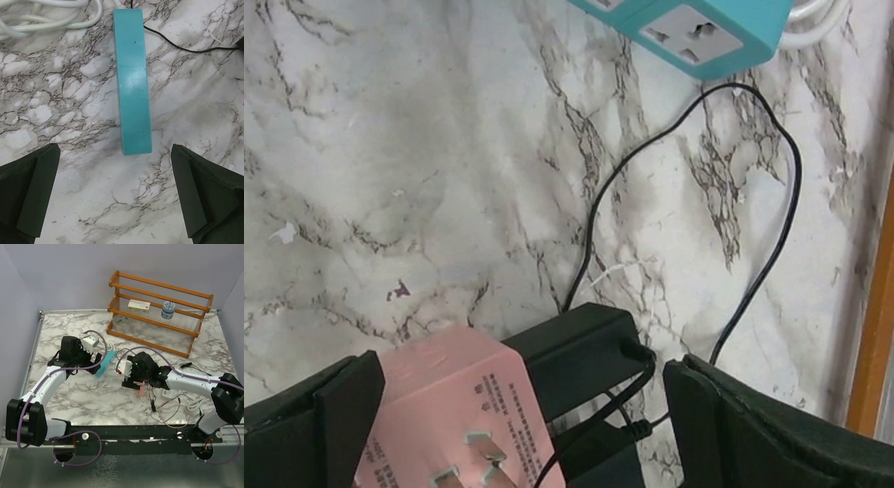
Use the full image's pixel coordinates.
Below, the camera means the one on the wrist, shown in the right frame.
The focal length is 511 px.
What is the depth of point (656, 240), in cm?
24.9
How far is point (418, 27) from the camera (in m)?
0.195
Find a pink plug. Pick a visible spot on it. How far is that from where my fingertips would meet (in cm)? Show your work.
Where the fingertips would meet: pixel (522, 368), depth ~ 14.9 cm
Pink plug: pixel (462, 441), depth ~ 15.9 cm
Forward = object depth - fingertip depth = 15.9 - 14.9 = 1.0 cm
Right of the fingertips ~ -1.9 cm
Down from the fingertips ~ 2.4 cm
Total distance = sqrt(forward**2 + right**2 + down**2) = sqrt(1.0**2 + (-1.9)**2 + 2.4**2) = 3.2 cm
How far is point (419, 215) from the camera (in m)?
0.204
